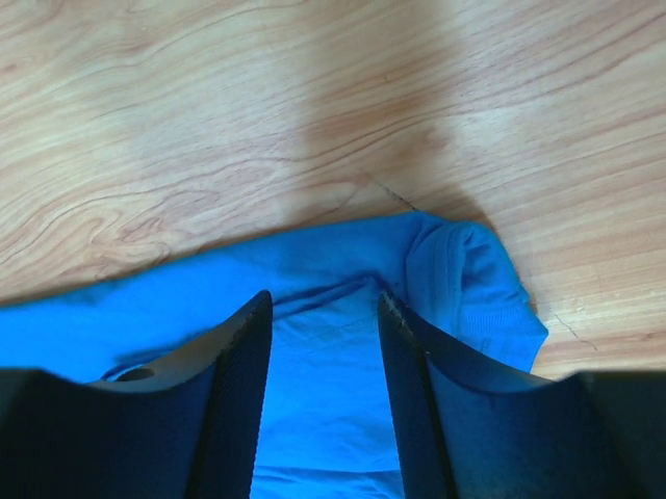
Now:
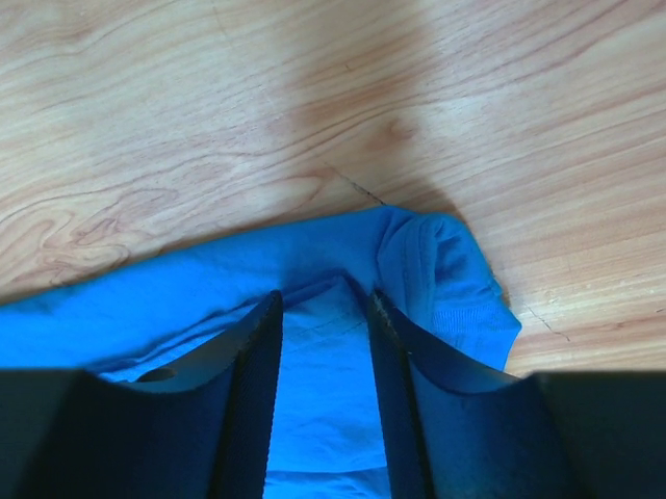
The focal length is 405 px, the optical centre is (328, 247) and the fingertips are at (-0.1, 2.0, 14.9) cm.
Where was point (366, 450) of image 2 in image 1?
[390, 450]
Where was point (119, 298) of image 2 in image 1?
[159, 293]
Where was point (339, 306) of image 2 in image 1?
[369, 305]
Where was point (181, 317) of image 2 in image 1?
[215, 313]
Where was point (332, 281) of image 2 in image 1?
[362, 281]
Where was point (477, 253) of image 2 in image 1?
[505, 259]
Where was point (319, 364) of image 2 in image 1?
[348, 362]
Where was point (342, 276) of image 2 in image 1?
[373, 277]
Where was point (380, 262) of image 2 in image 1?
[408, 266]
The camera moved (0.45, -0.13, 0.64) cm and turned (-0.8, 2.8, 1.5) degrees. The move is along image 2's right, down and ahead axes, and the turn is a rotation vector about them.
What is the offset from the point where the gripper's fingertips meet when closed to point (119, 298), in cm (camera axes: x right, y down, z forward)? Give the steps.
Match in image 1: (159, 293)
Lens distortion: small
With the camera's turn undone = (159, 293) rotated by (0.8, -2.8, -1.5) degrees = (137, 293)
Shift in x = 137 − 119 = 18 px
Pixels from centre = 137 − 328 = -191 px
Depth = (focal length × move right − pixels from centre × move ahead) ÷ shift = (405 × 0.45 − (-191) × 0.64) ÷ 18 = (182.25 − (-122.24)) ÷ 18 = 304.49 ÷ 18 = 16.9 cm
Right of the camera = (x − centre x) × depth ÷ focal length = (119 − 328) × 16.9 ÷ 405 = -8.7 cm
Down from the camera = (y − centre y) × depth ÷ focal length = (298 − 247) × 16.9 ÷ 405 = 2.1 cm
From the fingertips = (right, down, depth) − fingertips = (-8.7, 2.1, 16.9) − (-0.1, 2.0, 14.9) = (-8.6, 0.1, 2.0) cm
Would closing now pinch that exact spot? no
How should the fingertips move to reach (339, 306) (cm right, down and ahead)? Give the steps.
Match in image 1: (369, 305)
Lens distortion: small, but there's too little parallax to triangulate reliably
Estimated depth ≈ 15.1 cm
Right of the camera = (x − centre x) × depth ÷ focal length = (339 − 328) × 15.1 ÷ 405 = 0.4 cm
Down from the camera = (y − centre y) × depth ÷ focal length = (306 − 247) × 15.1 ÷ 405 = 2.2 cm
From the fingertips = (right, down, depth) − fingertips = (0.4, 2.2, 15.1) − (-0.1, 2.0, 14.9) = (0.5, 0.2, 0.2) cm
Would closing now pinch that exact spot? yes
